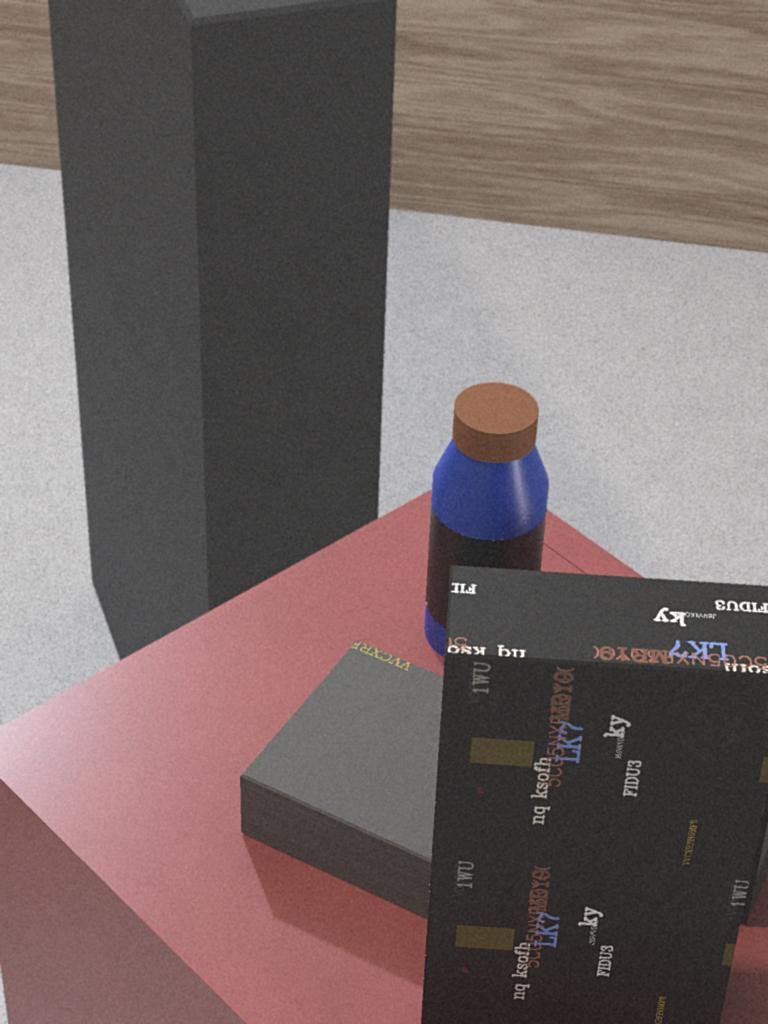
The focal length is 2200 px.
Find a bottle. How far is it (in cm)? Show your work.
Pixel: (485, 494)
Opposite edges: (430, 516), (544, 524)
Size in pixels = sqrt((544 - 430)^2 + (524 - 516)^2) = 114 px
Physical size: about 4.2 cm
Distance = focal length * physical size / size in pixels = 2200 * 4.2 / 114 = 81.1 cm
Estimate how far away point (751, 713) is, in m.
0.594
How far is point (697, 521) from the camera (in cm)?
281.5
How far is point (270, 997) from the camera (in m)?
0.707
